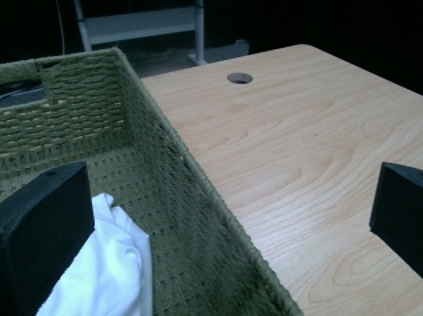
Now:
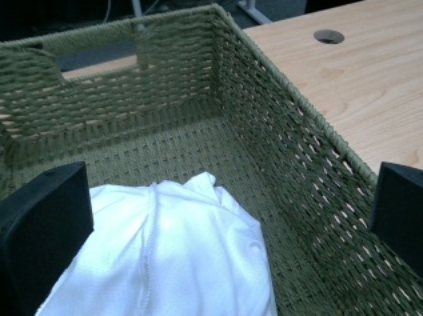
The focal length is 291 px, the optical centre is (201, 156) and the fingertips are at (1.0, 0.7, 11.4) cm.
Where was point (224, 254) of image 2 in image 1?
[96, 258]
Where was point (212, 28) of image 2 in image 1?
[115, 68]
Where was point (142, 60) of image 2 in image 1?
[50, 96]
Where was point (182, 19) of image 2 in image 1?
[85, 59]
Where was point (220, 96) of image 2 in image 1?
[130, 128]
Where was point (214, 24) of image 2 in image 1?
[115, 64]
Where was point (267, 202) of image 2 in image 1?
[161, 218]
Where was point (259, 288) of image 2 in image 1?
[127, 289]
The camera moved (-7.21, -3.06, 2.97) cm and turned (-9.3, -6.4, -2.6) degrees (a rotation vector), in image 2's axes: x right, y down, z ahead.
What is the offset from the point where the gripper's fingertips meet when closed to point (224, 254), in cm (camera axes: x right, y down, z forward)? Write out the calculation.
Match in image 1: (96, 258)
Lens distortion: small
Corrected for the turn = (96, 258) rotated by (9.3, 6.4, 2.6) degrees = (132, 201)
Disparity in x = 132 - 224 = -92 px
Pixels from centre = 132 - 201 = -69 px
Depth = (focal length × move right - pixels from centre × move ahead) / disparity = (291 × (-7.21) - (-69) × 2.97) / (-92) = (-2098.11 - (-204.93)) / (-92) = -1893.18 / (-92) = 20.6 cm
Right of the camera = (x - centre x) × depth / focal length = (224 - 201) × 20.6 / 291 = 1.6 cm
Down from the camera = (y - centre y) × depth / focal length = (254 - 156) × 20.6 / 291 = 6.9 cm
From the fingertips = (right, down, depth) - fingertips = (1.6, 6.9, 20.6) - (1.0, 0.7, 11.4) = (0.6, 6.2, 9.2) cm
Would the fingertips close on that exact spot? no
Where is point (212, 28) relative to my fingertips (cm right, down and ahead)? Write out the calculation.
Match in image 1: (115, 68)
Lens distortion: small
Corrected for the turn = (115, 68) rotated by (9.3, 6.4, 2.6) degrees = (150, 13)
Disparity in x = 150 - 212 = -62 px
Pixels from centre = 150 - 201 = -51 px
Depth = (focal length × move right - pixels from centre × move ahead) / disparity = (291 × (-7.21) - (-51) × 2.97) / (-62) = (-2098.11 - (-151.47)) / (-62) = -1946.64 / (-62) = 31.4 cm
Right of the camera = (x - centre x) × depth / focal length = (212 - 201) × 31.4 / 291 = 1.2 cm
Down from the camera = (y - centre y) × depth / focal length = (28 - 156) × 31.4 / 291 = -13.8 cm
From the fingertips = (right, down, depth) - fingertips = (1.2, -13.8, 31.4) - (1.0, 0.7, 11.4) = (0.2, -14.5, 20.0) cm
Would the fingertips close on that exact spot? no
